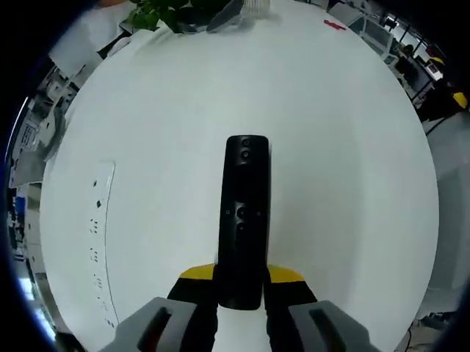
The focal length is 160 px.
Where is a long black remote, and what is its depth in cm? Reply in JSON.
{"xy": [240, 269], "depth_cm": 10.2}
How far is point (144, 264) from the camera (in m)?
0.129
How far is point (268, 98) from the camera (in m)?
0.160
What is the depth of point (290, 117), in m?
0.154
